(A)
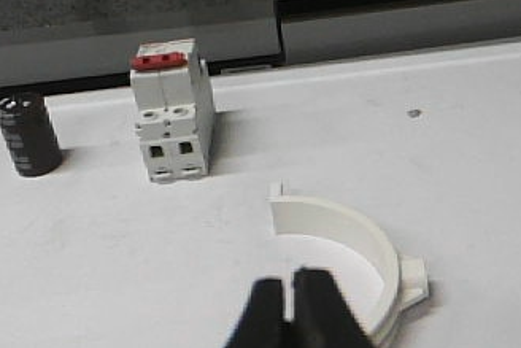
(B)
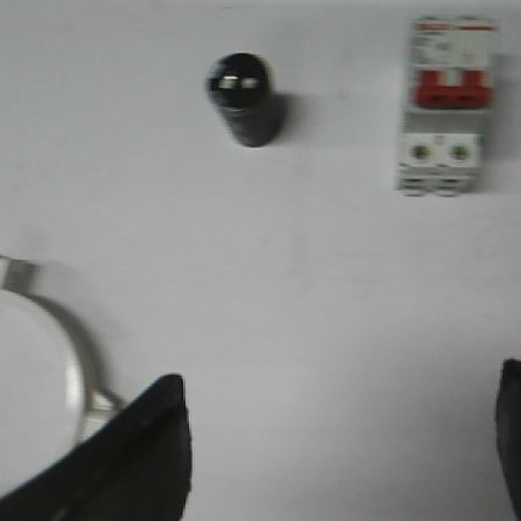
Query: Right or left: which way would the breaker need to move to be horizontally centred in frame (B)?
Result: Left.
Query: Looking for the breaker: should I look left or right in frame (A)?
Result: Left.
